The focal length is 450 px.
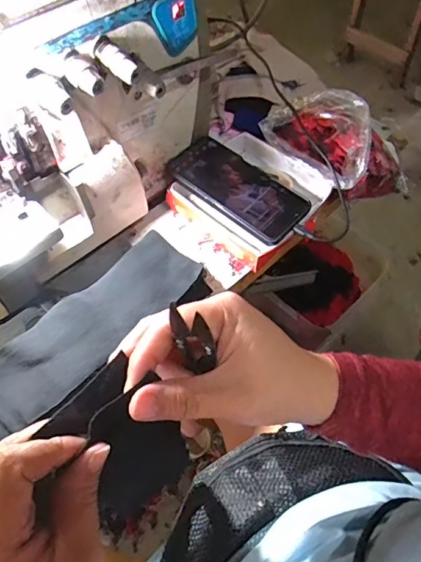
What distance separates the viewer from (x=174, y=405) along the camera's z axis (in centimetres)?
22.3

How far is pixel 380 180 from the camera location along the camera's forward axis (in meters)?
0.544

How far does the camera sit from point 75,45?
368 millimetres

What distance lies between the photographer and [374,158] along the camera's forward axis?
0.538 meters

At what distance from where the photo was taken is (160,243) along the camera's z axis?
1.449 ft

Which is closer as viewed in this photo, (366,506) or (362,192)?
(366,506)

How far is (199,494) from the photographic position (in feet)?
1.285

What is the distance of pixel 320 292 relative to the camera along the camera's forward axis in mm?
1075

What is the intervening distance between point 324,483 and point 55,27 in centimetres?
42.8

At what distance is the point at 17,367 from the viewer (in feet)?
1.220

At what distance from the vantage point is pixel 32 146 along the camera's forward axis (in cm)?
38.4

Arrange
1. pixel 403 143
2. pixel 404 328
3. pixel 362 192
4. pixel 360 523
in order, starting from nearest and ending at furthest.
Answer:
1. pixel 360 523
2. pixel 362 192
3. pixel 403 143
4. pixel 404 328

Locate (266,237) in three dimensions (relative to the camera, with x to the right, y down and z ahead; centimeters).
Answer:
(6.0, -4.7, 48.4)

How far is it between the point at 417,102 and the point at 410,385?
199.2cm

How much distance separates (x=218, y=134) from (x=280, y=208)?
17.5cm

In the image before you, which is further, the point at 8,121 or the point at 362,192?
the point at 362,192

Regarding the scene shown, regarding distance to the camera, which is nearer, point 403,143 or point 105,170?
point 105,170

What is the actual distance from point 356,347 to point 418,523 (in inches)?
45.41

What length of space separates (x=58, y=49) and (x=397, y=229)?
4.363 ft

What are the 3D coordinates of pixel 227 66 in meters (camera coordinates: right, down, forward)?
(0.025, -0.317, 0.662)

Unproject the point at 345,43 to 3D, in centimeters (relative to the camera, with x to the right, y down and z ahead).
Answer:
(62.7, -110.0, 207.7)

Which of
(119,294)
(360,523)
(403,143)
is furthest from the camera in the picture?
(403,143)

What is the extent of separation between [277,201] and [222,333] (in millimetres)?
297
